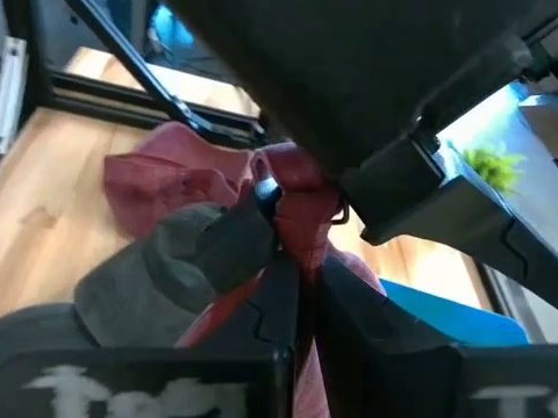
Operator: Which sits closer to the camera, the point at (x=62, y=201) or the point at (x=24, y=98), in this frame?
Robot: The point at (x=62, y=201)
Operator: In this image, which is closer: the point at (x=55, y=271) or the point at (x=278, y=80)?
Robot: The point at (x=278, y=80)
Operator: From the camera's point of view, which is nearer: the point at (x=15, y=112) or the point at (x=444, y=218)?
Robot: The point at (x=444, y=218)
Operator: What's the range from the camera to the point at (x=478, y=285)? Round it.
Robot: 0.61 metres
